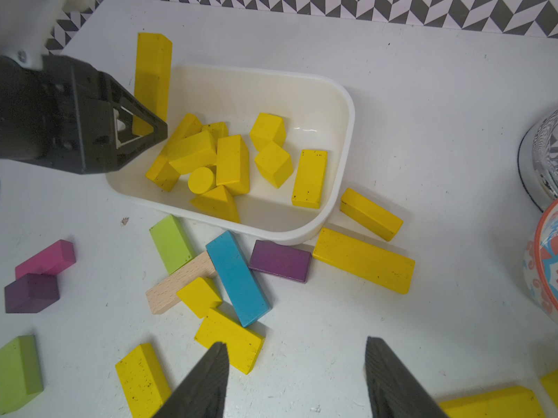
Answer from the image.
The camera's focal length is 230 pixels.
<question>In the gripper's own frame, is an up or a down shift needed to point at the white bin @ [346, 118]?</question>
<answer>It's up in the gripper's frame.</answer>
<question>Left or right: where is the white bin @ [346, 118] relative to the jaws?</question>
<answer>My answer: right.</answer>
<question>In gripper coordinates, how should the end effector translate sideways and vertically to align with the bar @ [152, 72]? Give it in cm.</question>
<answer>The gripper should go 12.6cm to the left and 10.3cm up.</answer>
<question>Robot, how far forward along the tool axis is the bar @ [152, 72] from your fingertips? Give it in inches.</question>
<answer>Around 7.6in to go.</answer>
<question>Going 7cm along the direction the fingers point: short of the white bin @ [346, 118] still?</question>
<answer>yes</answer>
